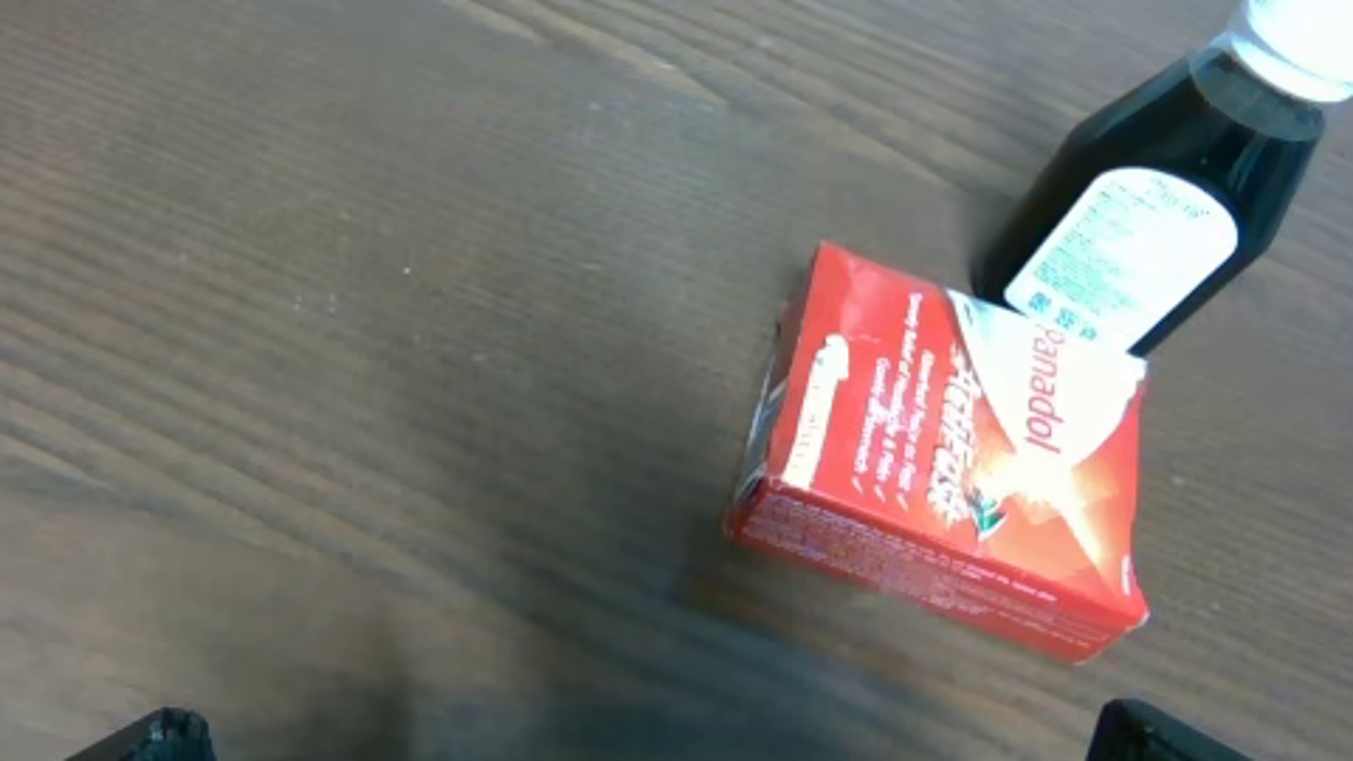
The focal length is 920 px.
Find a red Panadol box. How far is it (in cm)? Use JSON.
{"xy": [940, 474], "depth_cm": 19.4}
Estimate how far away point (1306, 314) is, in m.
0.289
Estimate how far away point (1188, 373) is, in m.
0.267
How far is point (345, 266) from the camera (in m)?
0.232
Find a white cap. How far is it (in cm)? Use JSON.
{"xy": [1340, 7], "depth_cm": 17.3}
